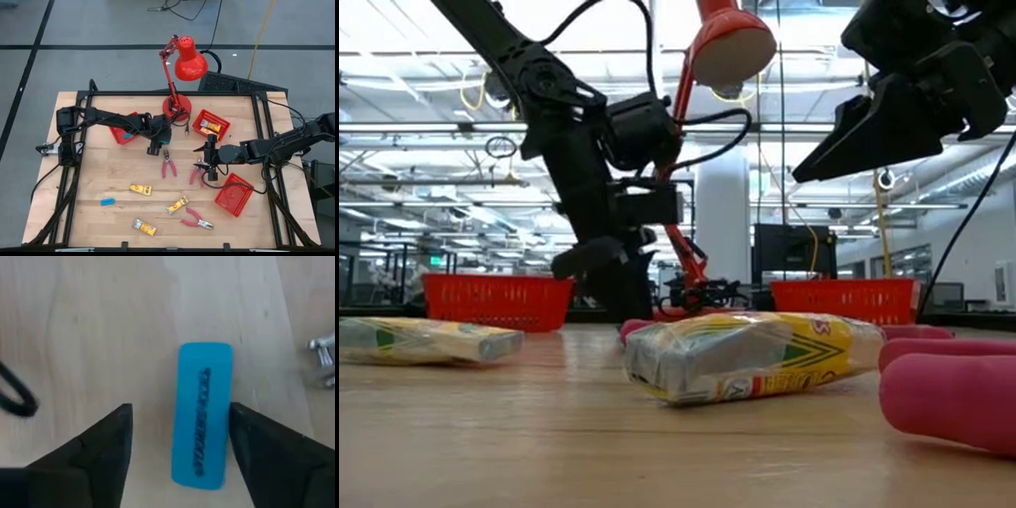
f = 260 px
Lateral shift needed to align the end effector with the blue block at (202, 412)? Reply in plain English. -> From here, 9 millimetres to the right.
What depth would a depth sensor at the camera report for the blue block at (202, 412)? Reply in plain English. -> Roughly 104 millimetres.
